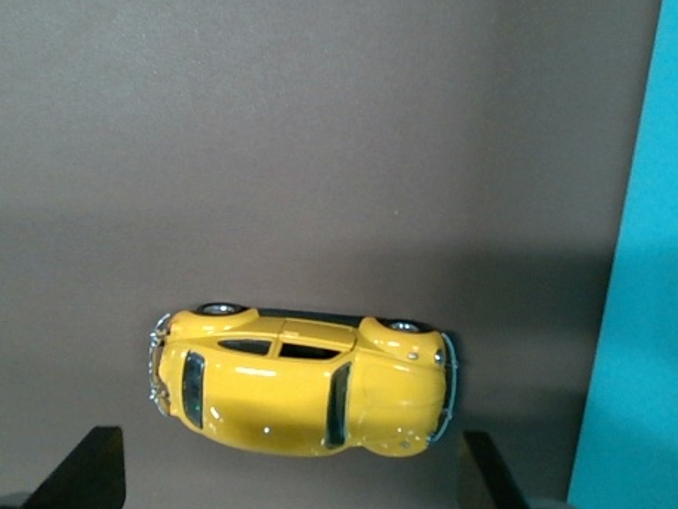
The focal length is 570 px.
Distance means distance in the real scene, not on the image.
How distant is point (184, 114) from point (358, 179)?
0.215 feet

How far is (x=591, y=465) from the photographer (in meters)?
0.194

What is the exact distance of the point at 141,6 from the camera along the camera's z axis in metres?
0.193

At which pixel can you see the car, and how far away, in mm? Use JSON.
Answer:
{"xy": [302, 383], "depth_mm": 177}

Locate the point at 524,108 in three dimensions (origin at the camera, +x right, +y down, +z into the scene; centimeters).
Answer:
(6.2, -4.9, 19.1)

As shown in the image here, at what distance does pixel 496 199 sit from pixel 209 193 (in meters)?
0.101

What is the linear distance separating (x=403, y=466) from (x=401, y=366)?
5.6 centimetres

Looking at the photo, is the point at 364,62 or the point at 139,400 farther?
the point at 139,400

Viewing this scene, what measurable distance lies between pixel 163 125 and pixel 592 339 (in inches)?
6.64

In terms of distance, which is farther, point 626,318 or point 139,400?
point 139,400

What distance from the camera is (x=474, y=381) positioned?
0.683ft

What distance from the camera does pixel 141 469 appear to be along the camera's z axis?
0.223 metres

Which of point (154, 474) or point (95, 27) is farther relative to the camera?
point (154, 474)

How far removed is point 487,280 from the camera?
202mm

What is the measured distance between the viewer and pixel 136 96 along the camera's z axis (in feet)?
0.653

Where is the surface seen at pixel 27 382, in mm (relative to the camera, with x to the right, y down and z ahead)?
(-120, 49, 220)

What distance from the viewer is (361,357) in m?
0.183

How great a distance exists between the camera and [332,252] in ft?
0.670
